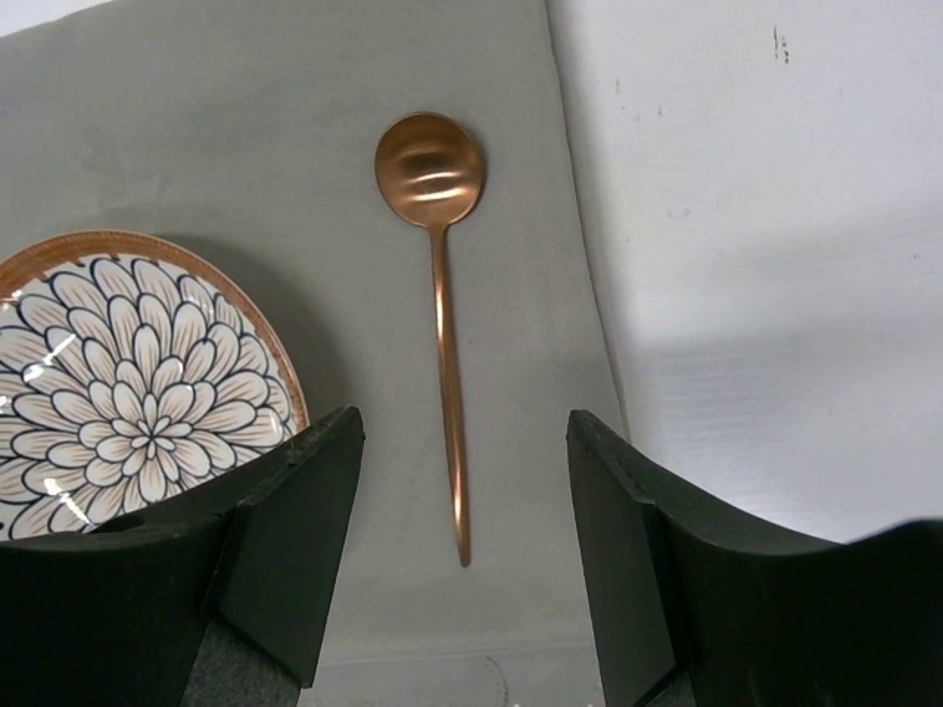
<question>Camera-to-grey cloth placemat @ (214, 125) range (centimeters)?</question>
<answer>28.9</answer>
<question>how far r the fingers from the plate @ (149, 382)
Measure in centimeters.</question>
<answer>22.2</answer>
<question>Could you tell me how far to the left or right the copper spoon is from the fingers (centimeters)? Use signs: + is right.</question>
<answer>-1.9</answer>
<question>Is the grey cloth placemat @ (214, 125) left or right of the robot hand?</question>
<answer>left</answer>
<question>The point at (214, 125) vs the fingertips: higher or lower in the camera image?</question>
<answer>higher</answer>
